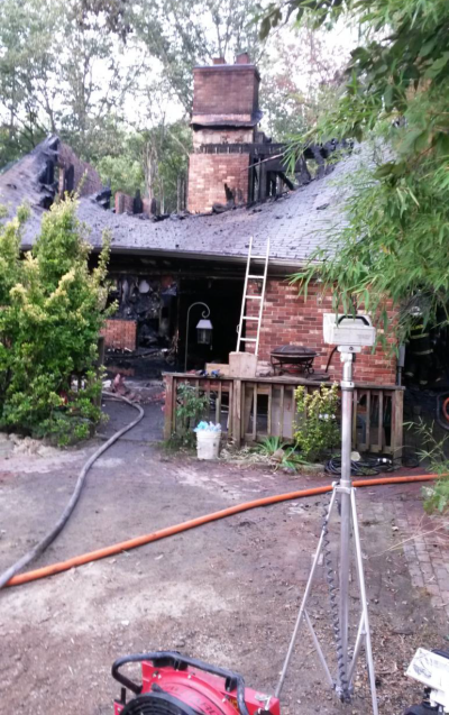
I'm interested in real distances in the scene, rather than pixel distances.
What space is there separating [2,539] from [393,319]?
339 cm

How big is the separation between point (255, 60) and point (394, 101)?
29161 mm

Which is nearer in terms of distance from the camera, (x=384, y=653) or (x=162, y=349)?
(x=384, y=653)

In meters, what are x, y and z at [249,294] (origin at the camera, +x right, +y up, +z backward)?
(0.40, 0.99, -9.65)

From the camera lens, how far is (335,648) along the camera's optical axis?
3.04 m

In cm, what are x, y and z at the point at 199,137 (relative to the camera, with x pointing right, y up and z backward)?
(-73, 635, -1770)

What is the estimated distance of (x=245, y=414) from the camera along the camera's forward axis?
7.23 metres

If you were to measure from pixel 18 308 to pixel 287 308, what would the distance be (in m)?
4.11

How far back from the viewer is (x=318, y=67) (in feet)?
84.9

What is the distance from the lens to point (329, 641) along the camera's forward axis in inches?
122

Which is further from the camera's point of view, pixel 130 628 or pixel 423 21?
pixel 130 628

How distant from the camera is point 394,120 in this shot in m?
3.16

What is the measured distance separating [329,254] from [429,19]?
5.75 ft

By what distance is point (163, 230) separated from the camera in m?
12.5

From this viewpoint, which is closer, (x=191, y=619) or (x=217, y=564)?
(x=191, y=619)

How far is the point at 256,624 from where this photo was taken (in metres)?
3.22

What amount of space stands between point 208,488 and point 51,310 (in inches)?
109

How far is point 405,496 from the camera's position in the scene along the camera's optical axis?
578 centimetres

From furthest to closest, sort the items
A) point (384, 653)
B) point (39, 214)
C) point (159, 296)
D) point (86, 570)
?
point (159, 296) > point (39, 214) > point (86, 570) > point (384, 653)

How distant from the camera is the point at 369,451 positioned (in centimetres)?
700

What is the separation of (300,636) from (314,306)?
6564 mm

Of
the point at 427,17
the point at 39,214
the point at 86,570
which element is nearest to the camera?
the point at 427,17

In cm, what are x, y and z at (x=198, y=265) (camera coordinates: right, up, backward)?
(-48, 167, -1114)
